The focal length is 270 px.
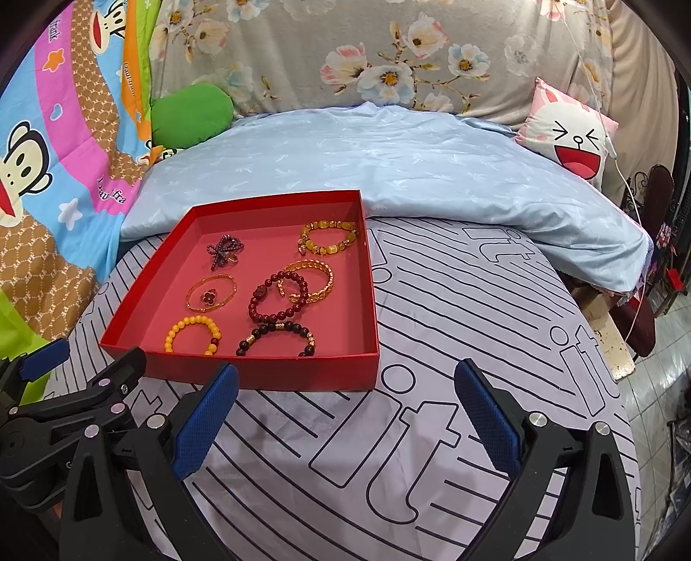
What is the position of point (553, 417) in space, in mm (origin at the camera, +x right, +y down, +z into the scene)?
(168, 103, 150)

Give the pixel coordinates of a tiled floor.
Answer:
(657, 389)

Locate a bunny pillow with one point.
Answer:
(570, 134)

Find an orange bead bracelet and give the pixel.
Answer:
(192, 335)

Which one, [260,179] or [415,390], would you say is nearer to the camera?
[415,390]

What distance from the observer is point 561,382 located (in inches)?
6.68

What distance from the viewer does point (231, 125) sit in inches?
32.92

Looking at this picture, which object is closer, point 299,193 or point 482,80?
point 299,193

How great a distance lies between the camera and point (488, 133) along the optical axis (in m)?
0.76

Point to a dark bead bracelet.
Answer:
(277, 335)

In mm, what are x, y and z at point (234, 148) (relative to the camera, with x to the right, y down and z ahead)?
(-292, -370, 583)

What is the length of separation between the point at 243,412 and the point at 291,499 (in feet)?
0.24

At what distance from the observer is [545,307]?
23.3 cm

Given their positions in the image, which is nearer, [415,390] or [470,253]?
[415,390]

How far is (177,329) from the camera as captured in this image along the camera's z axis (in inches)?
8.95

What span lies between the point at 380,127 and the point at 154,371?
2.602 ft

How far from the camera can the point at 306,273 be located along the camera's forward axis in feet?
0.94

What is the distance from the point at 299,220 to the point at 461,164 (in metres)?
0.35

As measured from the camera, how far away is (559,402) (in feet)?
0.52

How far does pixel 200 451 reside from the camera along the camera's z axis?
0.07m

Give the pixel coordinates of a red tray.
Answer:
(368, 299)

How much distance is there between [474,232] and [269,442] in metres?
0.34
